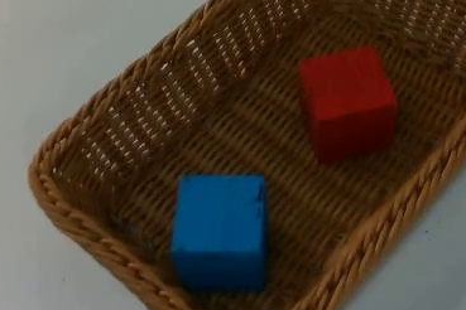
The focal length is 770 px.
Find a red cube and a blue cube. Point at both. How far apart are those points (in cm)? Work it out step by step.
Red cube: pixel (349, 96), depth ≈ 45.8 cm
Blue cube: pixel (220, 224), depth ≈ 41.8 cm
Gap across the image ≈ 10.6 cm
Depth gap = 45.8 − 41.8 = 4.0 cm
Straight-line distance = √(gap across the image² + depth gap²) = √(10.6² + 4.0²) = 11.3 cm
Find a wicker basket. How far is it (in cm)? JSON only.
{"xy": [206, 105], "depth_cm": 52.1}
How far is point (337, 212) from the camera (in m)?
0.475
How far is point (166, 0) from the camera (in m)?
0.597
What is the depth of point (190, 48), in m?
0.496
